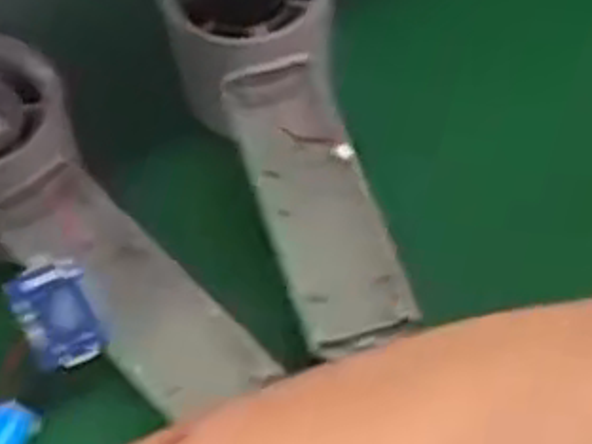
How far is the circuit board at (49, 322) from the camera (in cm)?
33.8
